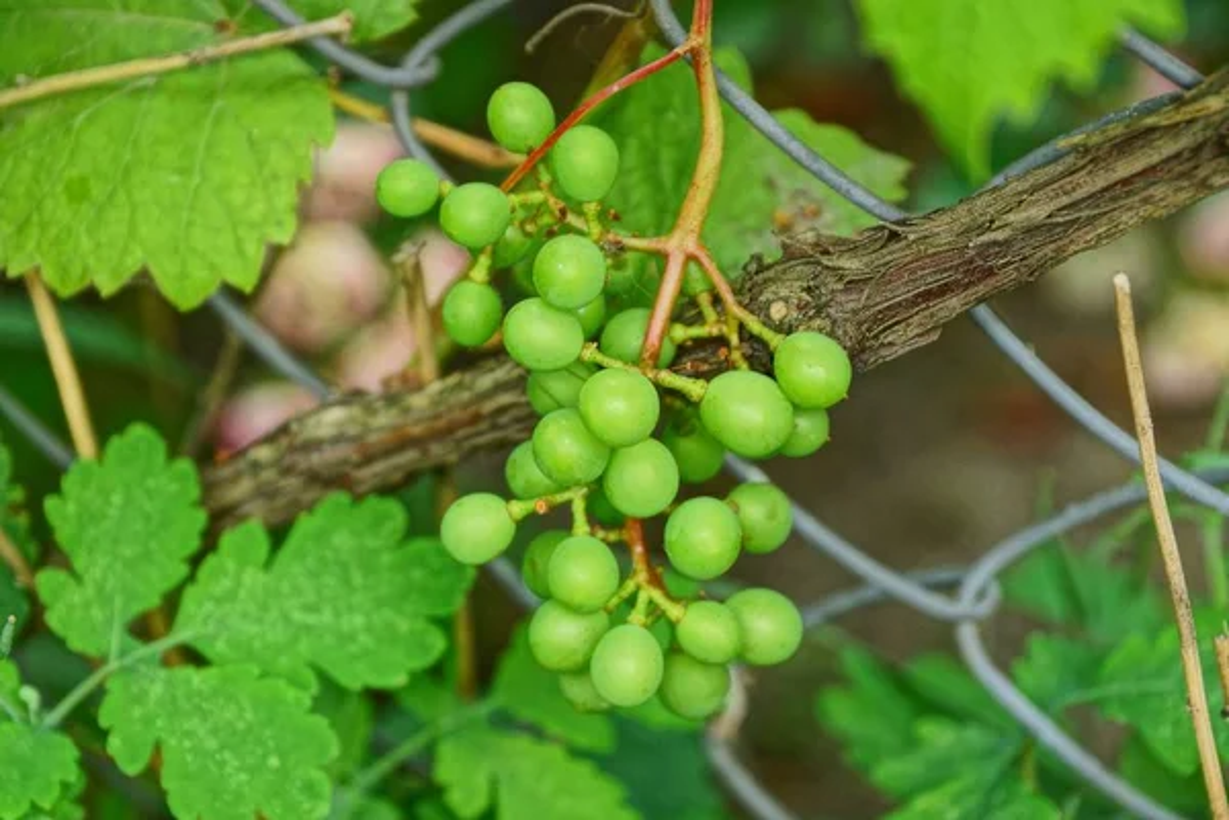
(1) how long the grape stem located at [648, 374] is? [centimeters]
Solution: 1.8
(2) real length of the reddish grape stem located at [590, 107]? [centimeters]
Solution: 3.4
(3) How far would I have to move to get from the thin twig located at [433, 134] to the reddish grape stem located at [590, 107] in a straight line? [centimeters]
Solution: 7.5
